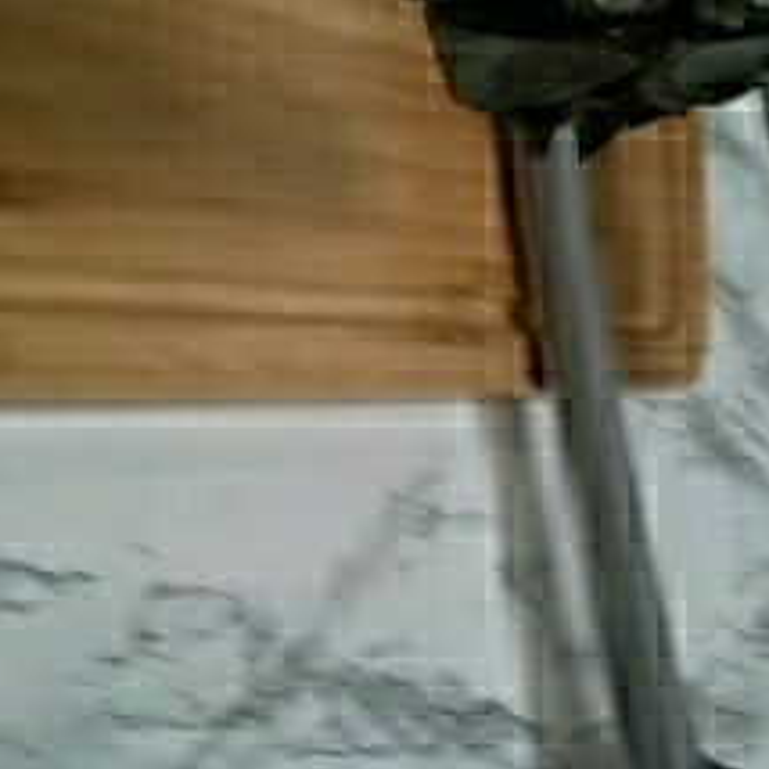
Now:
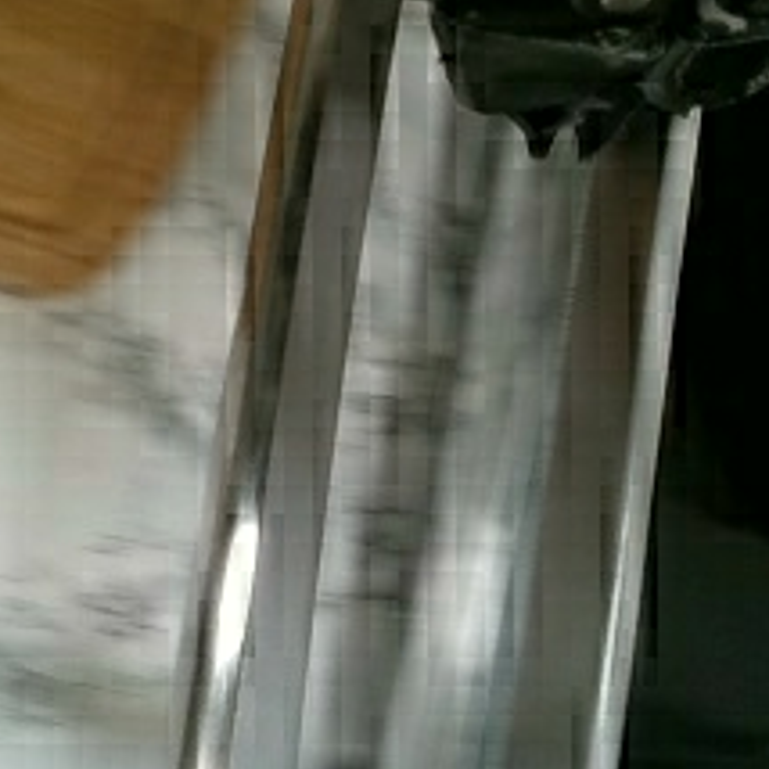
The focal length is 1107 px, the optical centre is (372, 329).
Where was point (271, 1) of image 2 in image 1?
hidden
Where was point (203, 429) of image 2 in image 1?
[750, 458]
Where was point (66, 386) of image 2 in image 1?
[672, 460]
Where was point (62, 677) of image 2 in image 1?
[747, 709]
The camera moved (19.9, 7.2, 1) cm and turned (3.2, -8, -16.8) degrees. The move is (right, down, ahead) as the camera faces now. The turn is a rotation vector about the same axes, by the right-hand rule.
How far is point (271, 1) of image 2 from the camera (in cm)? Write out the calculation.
In image 1: hidden, so can't triangulate
Estimated depth ≈ 34.5 cm
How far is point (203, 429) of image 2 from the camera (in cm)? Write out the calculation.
In image 1: (750, 458)
Lens distortion: small
With the camera's turn undone = (750, 458) rotated by (-3.2, 8, 16.8) degrees = (868, 665)
Disparity in x = 868 − 203 = 665 px
Pixels from centre = 868 − 372 = 496 px
Depth = (focal length × move right − pixels from centre × move ahead) / disparity = (1107 × 19.9 − 496 × 1) / 665 = (22029.3 − 496) / 665 = 21533.3 / 665 = 32.4 cm
